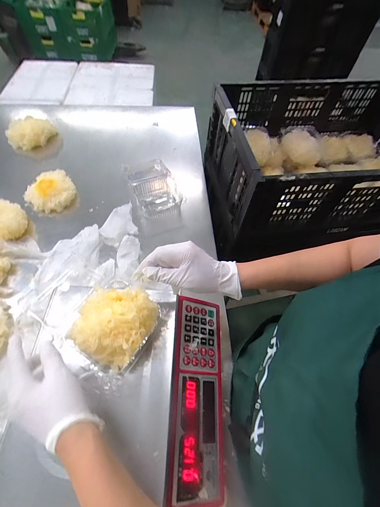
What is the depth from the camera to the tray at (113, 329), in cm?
36.1
